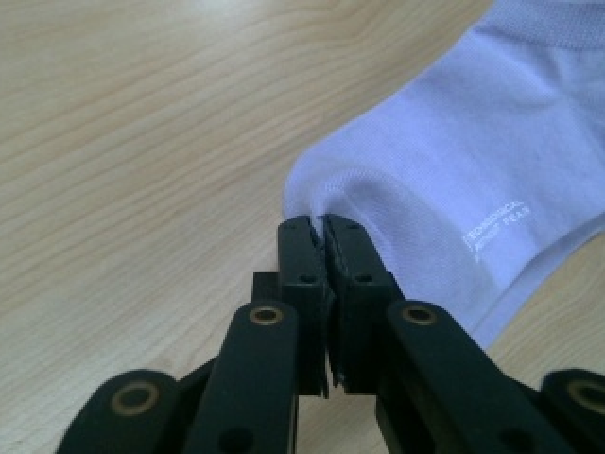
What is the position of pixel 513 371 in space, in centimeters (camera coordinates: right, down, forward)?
(8.2, 5.7, 16.6)

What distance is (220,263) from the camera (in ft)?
0.546

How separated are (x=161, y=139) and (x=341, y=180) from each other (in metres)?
0.113

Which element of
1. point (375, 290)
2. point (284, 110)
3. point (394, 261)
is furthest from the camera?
point (284, 110)

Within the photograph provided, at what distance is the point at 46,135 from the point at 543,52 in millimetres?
210

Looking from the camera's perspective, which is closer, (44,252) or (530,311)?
(44,252)

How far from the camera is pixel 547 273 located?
0.184 m

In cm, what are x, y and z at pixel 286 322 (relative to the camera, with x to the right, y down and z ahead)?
(-0.3, 1.6, 7.1)

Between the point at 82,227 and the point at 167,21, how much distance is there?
127mm

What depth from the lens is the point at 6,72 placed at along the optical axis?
191 millimetres

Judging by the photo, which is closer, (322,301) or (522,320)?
(322,301)

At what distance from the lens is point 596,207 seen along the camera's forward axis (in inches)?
6.44

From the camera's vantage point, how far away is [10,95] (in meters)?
0.186

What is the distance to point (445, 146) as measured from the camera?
0.496 ft

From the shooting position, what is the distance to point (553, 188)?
161 millimetres

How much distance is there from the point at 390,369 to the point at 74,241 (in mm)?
141

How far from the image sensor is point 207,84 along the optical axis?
0.205 m

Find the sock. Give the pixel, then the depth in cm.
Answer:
(479, 142), 15.7 cm
